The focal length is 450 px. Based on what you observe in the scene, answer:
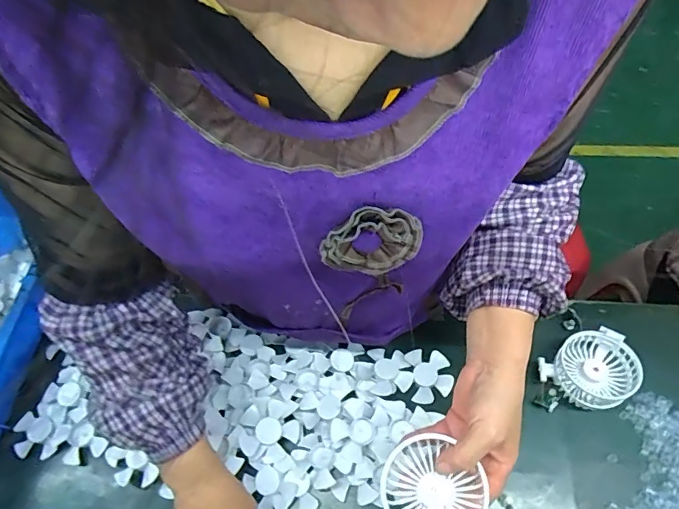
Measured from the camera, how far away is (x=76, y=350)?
0.379 m

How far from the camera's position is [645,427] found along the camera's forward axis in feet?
1.738

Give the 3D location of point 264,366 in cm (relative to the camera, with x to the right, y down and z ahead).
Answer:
(-10.1, 15.1, 59.8)

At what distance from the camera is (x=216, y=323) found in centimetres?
64.3

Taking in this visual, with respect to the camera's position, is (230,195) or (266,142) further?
(230,195)

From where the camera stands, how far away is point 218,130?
0.245 m

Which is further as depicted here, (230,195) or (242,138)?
(230,195)

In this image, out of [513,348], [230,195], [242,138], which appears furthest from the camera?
[513,348]

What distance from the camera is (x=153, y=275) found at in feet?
1.419

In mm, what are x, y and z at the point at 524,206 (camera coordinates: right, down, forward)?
(172, -44, 413)

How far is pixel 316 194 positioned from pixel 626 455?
20.03 inches

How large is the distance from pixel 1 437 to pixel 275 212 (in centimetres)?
54.0

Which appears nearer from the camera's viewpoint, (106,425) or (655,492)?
(106,425)

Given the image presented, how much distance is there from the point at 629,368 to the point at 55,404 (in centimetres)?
74.3

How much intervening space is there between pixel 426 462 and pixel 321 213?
0.844 ft

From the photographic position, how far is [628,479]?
504 millimetres

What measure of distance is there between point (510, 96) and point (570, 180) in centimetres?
21.0

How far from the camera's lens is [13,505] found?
1.826ft

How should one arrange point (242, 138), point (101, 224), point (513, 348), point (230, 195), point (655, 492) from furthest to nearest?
1. point (655, 492)
2. point (513, 348)
3. point (101, 224)
4. point (230, 195)
5. point (242, 138)

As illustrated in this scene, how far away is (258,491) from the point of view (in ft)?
1.725

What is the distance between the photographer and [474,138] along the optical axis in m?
0.278

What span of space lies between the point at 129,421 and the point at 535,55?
40.6cm

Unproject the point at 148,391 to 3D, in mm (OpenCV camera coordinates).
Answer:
(-166, 120, 390)
